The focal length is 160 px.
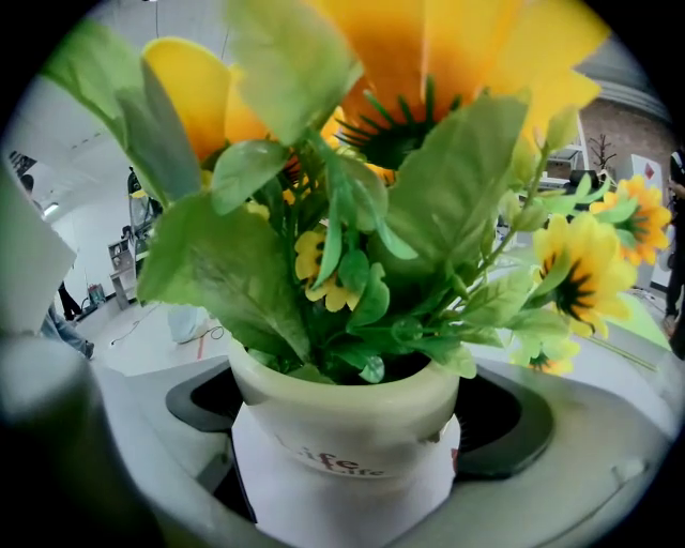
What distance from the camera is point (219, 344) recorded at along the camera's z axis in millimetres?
820

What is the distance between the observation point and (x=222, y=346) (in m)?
0.803

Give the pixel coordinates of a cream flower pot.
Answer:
(343, 412)

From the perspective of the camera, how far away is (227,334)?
2.983 feet

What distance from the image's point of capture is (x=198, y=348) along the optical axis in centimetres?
78.5
